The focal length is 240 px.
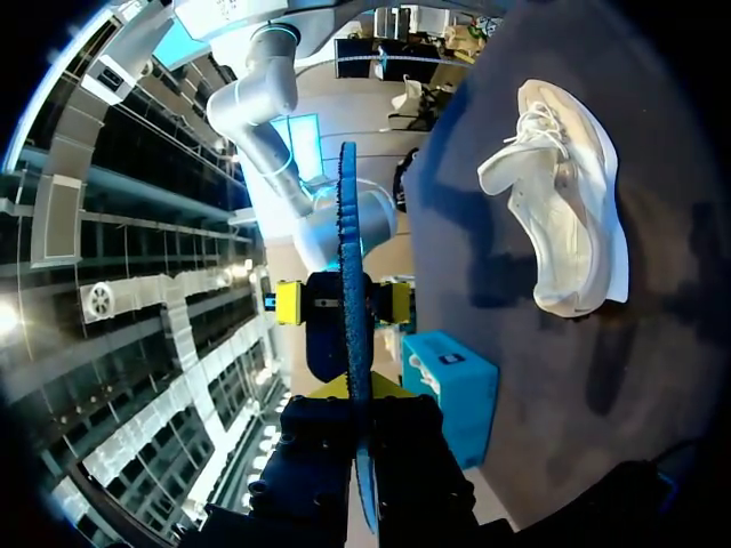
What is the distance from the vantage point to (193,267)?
455.8 cm

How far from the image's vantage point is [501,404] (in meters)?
0.401

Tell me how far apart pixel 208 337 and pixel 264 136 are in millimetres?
5677

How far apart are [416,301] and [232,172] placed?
21.968 ft

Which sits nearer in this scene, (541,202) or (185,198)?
(541,202)

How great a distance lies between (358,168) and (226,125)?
197.7cm

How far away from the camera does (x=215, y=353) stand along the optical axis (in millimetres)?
4441

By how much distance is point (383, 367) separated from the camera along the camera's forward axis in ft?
8.828

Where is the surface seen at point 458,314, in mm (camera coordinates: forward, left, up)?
(631, -264, -96)

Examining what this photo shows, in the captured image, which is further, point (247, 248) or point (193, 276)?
point (247, 248)

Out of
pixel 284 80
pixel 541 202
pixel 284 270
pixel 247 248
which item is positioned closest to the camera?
pixel 541 202

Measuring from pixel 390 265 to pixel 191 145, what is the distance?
5720 mm

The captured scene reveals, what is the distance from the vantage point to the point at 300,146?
1586 millimetres

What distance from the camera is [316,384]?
8.472 feet

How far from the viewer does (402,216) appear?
2406mm

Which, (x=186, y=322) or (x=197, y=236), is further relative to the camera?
(x=197, y=236)

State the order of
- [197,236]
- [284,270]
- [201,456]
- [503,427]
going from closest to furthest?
[503,427]
[284,270]
[201,456]
[197,236]

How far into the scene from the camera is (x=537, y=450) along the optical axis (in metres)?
0.258

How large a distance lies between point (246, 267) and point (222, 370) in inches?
122.40

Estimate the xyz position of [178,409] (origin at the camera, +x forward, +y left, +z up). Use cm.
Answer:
(294.8, 335.5, -235.4)

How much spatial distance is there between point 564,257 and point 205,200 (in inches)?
249.72

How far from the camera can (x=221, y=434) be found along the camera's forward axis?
3814 millimetres

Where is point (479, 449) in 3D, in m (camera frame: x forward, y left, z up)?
(0.430, -0.281, -0.412)
